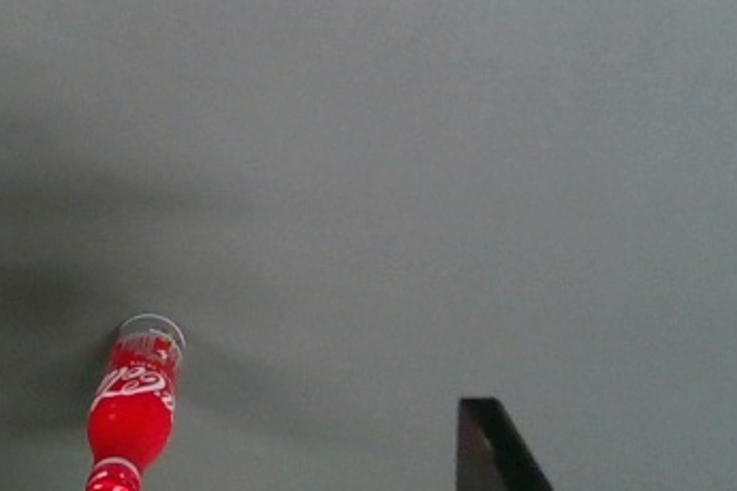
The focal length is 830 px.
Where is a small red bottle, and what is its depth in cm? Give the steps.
Location: (133, 425)
Edges: (90, 406), (171, 433)
Size in the image = sqrt((171 - 90)**2 + (433 - 406)**2) = 85 px
True size ~ 5.2 cm
Depth = focal length * true size / size in the image = 830 * 5.2 / 85 = 50.8 cm
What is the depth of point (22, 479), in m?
0.634
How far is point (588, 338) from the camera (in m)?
0.623
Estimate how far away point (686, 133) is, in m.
0.596
